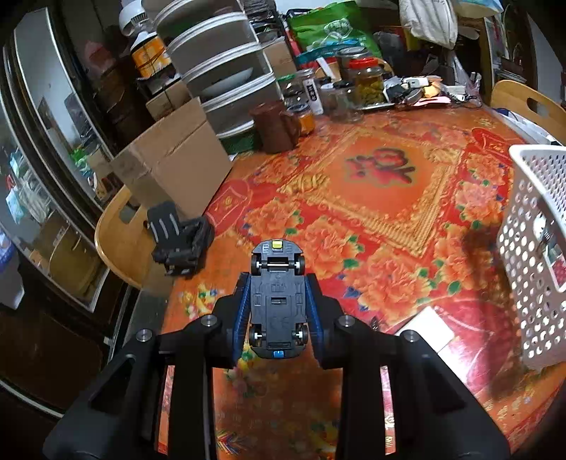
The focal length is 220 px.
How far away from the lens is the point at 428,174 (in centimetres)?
29.0

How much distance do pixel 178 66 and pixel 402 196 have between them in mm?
606

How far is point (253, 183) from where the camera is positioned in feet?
1.482

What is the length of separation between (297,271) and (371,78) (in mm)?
607

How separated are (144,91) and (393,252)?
1.273m

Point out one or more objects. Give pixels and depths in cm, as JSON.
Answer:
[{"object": "worktop", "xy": [388, 197], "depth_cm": 29.4}]

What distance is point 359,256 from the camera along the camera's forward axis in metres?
0.250

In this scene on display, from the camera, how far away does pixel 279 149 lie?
502 mm

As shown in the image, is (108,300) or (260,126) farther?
(108,300)

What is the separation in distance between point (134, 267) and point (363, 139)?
0.616 m

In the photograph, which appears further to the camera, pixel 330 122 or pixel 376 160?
pixel 330 122

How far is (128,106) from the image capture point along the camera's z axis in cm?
79.0

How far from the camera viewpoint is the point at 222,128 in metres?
0.563

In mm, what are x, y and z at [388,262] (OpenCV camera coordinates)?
(131, 47, 228)

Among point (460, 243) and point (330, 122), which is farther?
point (330, 122)

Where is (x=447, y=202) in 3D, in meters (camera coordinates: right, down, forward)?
(0.247, -0.030, 0.243)

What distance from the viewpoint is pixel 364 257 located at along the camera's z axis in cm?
24.6

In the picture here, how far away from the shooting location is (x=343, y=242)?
0.274 metres
